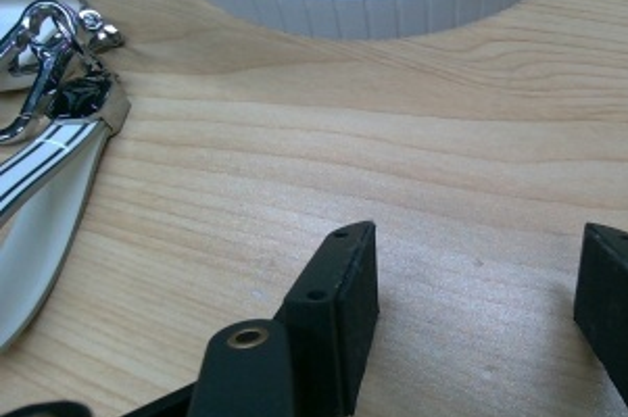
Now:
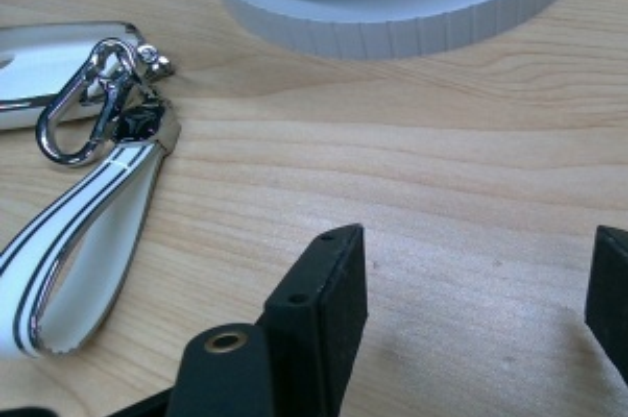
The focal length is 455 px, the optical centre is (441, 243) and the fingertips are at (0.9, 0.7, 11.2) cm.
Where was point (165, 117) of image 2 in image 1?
[112, 92]
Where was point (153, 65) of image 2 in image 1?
[98, 34]
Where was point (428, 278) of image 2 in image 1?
[404, 278]
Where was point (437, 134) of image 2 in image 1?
[415, 122]
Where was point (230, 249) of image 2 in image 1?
[183, 242]
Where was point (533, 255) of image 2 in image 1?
[517, 255]
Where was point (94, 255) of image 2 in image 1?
[24, 245]
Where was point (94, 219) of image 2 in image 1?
[20, 205]
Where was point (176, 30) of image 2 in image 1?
out of view
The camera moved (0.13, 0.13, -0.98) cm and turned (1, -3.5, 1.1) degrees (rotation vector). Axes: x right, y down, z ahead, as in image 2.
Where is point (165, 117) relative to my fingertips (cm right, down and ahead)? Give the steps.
In image 1: (112, 92)
Lens distortion: small, but the point shifts too little to triangulate reliably
Depth ~ 15.1 cm
Right of the camera = (x - centre x) * depth / focal length = (165 - 441) * 15.1 / 455 = -9.2 cm
Down from the camera = (y - centre y) * depth / focal length = (117 - 243) * 15.1 / 455 = -4.2 cm
Offset = (right, down, depth) - fingertips = (-9.2, -4.2, 15.1) - (0.9, 0.7, 11.2) = (-10.1, -4.9, 3.9) cm
If I closed now, would that point be between the fingertips? no
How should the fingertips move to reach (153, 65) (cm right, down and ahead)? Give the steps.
In image 1: (98, 34)
Lens distortion: small
With the camera's turn undone = (98, 34) rotated by (-1, 3.5, -1.1) degrees = (138, 58)
Parallax in x = 138 - 153 = -15 px
Pixels from centre = 138 - 441 = -303 px
Depth = (focal length * move right - pixels from centre * move ahead) / parallax = (455 * 0.13 - (-303) * (-0.98)) / (-15) = (59.15 - 296.94) / (-15) = -237.79 / (-15) = 15.9 cm
Right of the camera ~ -10.2 cm
Down from the camera ~ -6.3 cm
Offset = (right, down, depth) - fingertips = (-10.2, -6.3, 15.9) - (0.9, 0.7, 11.2) = (-11.1, -7.0, 4.7) cm
If I closed now, would that point be between the fingertips? no
